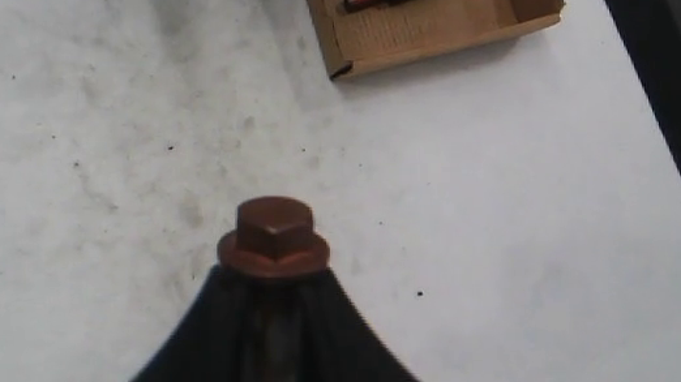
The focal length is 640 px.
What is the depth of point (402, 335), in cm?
40.0
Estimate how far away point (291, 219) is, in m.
0.110
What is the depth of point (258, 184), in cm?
39.6
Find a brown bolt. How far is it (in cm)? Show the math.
Location: (275, 241)
Edges: (223, 237), (321, 237)
Span in pixels = 321 - 223 = 98 px
Physical span ≈ 1.8 cm
Distance from the camera = focal length × physical span / span in pixels = 640 × 1.8 / 98 = 11.8 cm
